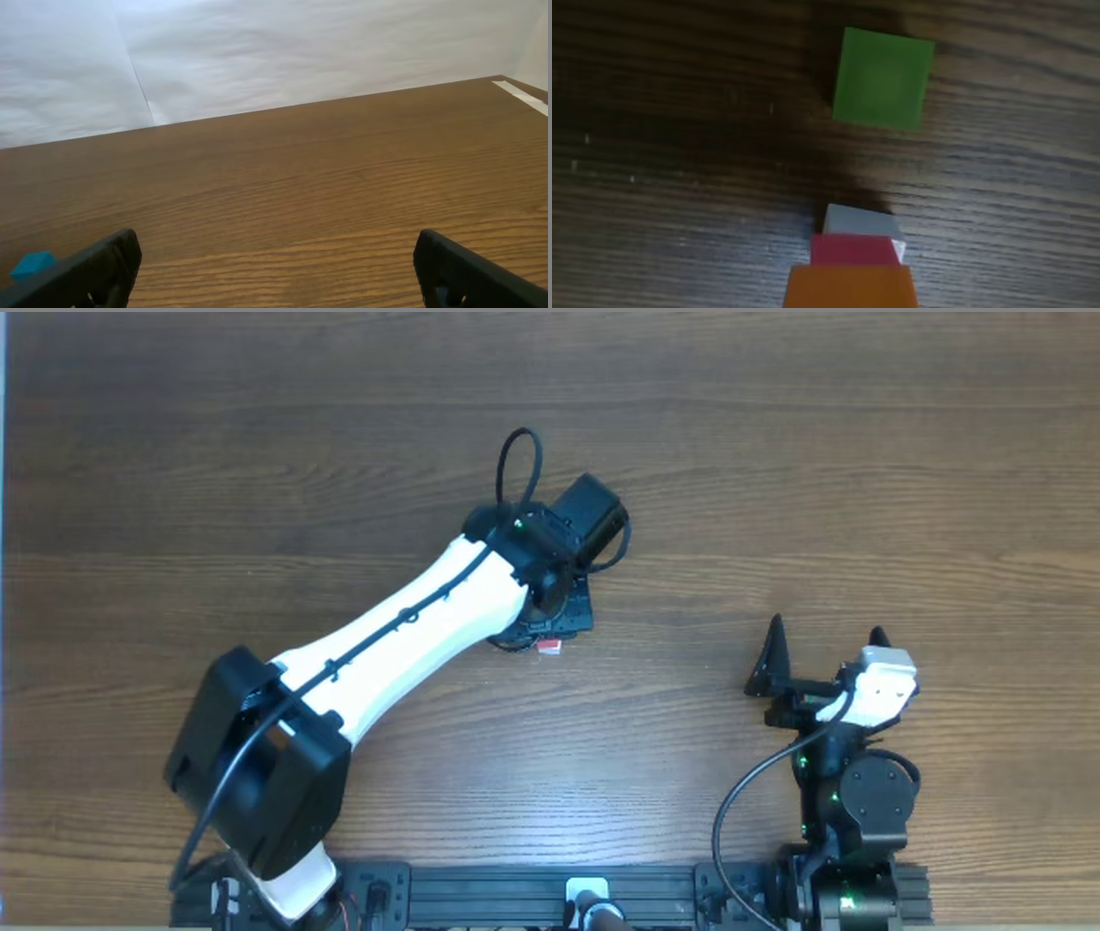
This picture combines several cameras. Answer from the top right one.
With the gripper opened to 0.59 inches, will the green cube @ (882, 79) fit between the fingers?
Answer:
nope
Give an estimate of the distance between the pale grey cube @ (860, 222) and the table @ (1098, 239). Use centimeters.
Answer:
Just about 10.0 centimeters.
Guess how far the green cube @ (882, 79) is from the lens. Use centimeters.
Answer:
Looks like 12.6 centimeters.
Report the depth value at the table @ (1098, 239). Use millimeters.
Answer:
The table @ (1098, 239) sits about 178 millimeters away.
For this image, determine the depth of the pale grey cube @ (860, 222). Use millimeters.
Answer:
Depth: 157 millimeters.
